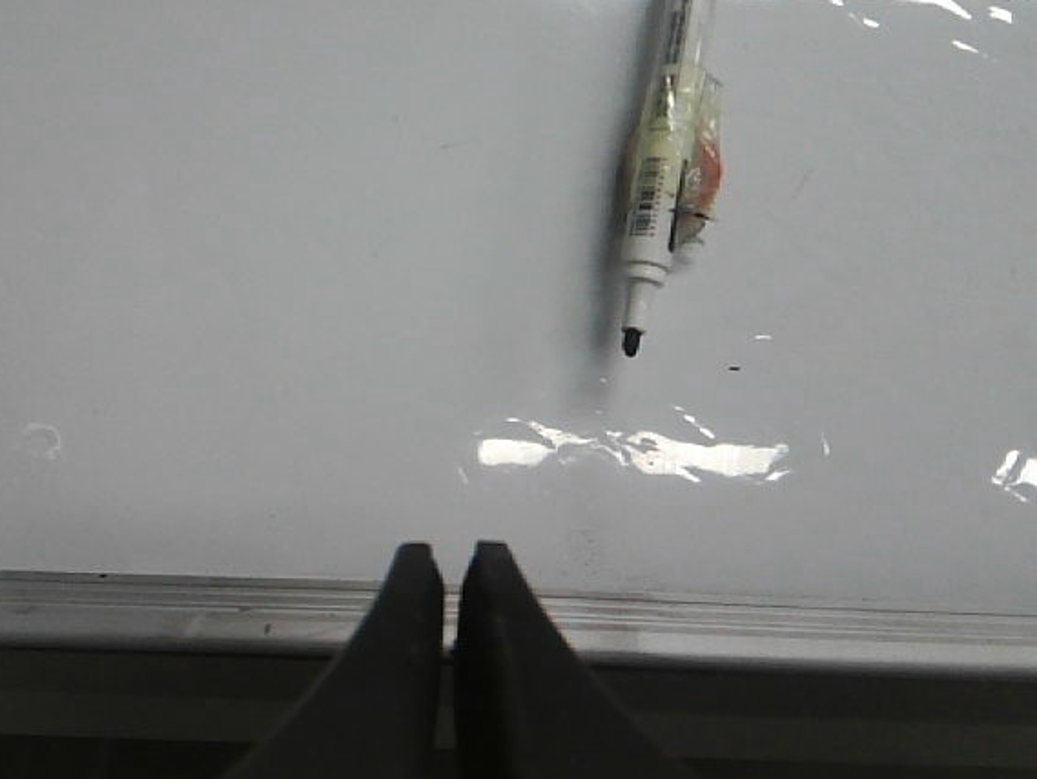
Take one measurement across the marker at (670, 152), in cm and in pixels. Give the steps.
Real span ≈ 1.5 cm
Endpoints: (636, 147), (690, 156)
Span in the image = sqrt((690 - 636)^2 + (156 - 147)^2) = 55 px
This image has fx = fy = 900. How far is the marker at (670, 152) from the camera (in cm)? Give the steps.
Depth = focal length * real span / span in the image = 900 * 1.5 / 55 = 24.5 cm
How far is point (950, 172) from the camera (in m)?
0.29
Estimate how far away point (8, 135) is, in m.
0.27
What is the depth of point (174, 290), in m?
0.27
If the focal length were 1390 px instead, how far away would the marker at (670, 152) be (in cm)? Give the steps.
Depth = focal length * real span / span in the image = 1390 * 1.5 / 55 = 37.9 cm
